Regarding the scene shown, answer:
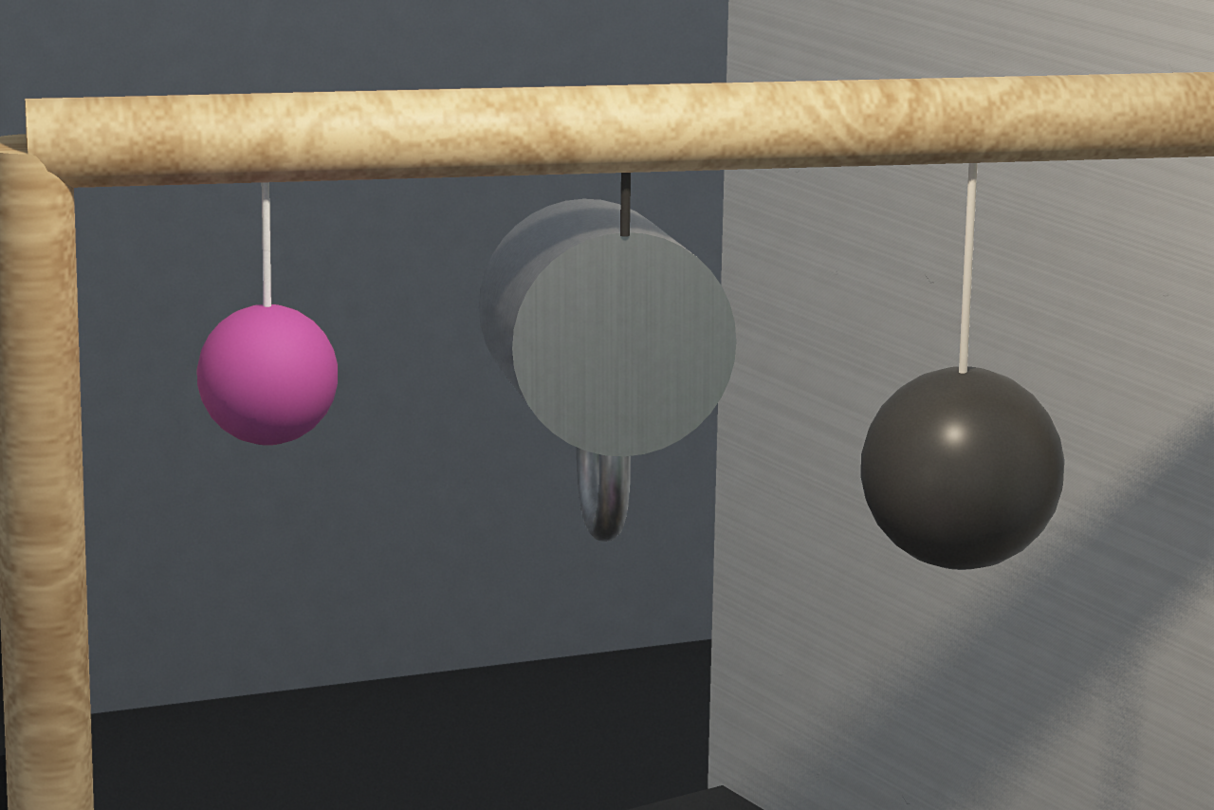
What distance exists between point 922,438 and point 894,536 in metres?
0.036

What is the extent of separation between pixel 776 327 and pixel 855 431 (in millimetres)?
68

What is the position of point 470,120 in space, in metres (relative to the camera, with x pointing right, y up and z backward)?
(-0.041, 0.085, -1.007)

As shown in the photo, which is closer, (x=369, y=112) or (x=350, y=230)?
(x=369, y=112)

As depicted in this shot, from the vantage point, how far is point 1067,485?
4.443 feet

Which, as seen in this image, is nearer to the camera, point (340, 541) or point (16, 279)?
point (16, 279)

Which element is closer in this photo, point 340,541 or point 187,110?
point 187,110

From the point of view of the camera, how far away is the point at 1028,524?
1.062 m

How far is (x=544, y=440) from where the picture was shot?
154.91 inches

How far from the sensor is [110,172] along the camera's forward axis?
0.992 m

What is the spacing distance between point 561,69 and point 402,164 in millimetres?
2820

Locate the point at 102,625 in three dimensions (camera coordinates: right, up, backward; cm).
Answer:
(-56.8, -24.8, -380.8)

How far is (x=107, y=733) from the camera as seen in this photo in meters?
3.779

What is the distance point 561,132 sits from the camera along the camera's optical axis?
1011mm

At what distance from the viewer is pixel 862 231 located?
1443 millimetres

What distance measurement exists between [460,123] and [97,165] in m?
0.108

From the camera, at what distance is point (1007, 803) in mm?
1418

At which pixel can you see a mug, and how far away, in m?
(606,340), 1.043 m
